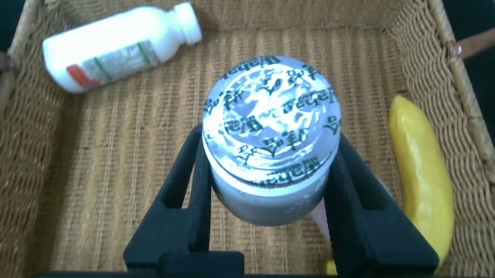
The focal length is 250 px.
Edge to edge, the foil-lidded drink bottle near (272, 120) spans 4.5 centimetres.
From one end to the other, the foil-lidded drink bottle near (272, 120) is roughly 6.4 centimetres.
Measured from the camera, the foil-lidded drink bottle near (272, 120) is 8.2 centimetres away.
